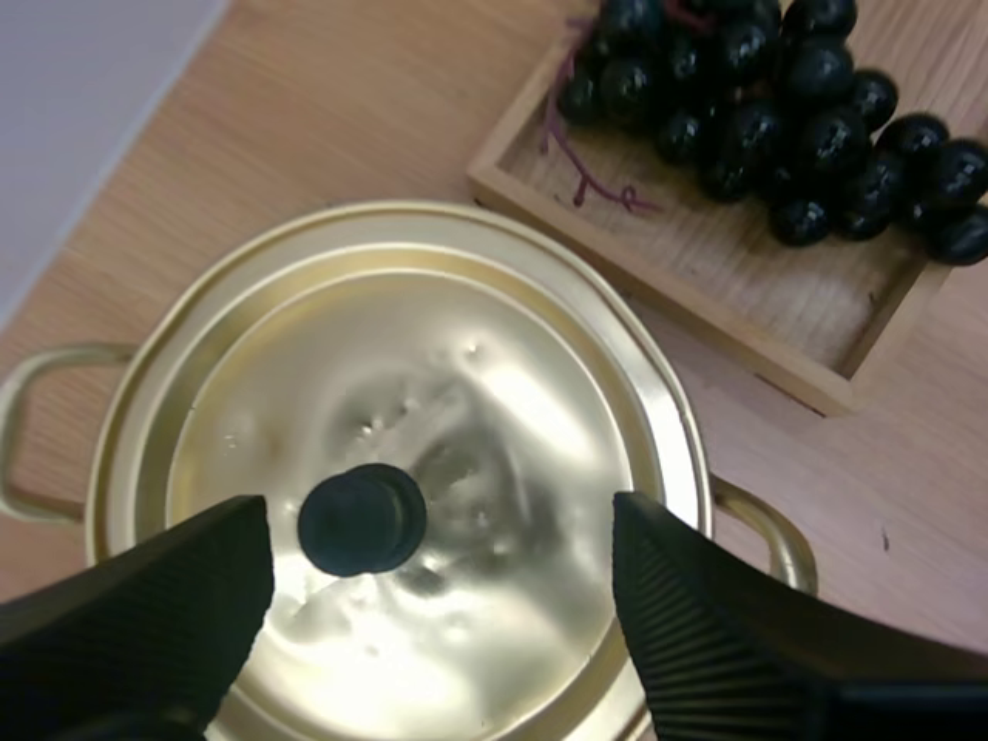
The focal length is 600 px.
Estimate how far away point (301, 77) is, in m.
0.259
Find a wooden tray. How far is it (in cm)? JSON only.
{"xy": [818, 317], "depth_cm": 21.7}
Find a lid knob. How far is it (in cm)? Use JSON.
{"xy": [362, 521], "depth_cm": 13.6}
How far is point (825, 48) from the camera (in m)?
0.177
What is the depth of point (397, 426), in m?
0.163
